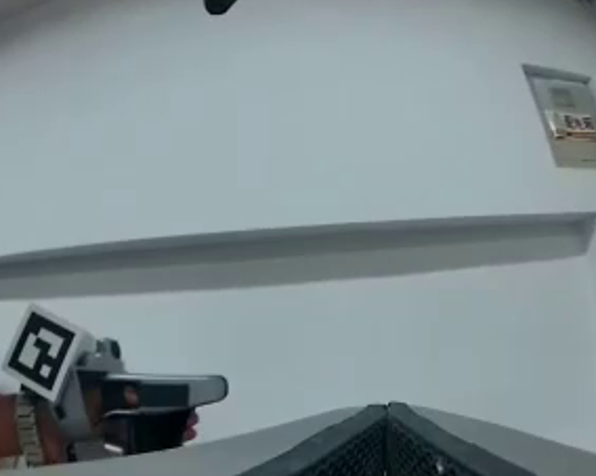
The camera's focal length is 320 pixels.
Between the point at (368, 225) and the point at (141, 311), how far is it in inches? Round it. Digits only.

34

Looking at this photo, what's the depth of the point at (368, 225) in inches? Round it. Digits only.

40

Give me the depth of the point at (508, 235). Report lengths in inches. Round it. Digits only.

42

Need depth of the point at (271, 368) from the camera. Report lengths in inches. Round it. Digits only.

41

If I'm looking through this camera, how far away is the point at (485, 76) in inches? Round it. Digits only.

44

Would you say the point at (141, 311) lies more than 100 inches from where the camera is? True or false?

false

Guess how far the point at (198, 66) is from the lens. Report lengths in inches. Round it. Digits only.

49

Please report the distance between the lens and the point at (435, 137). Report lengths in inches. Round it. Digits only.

41

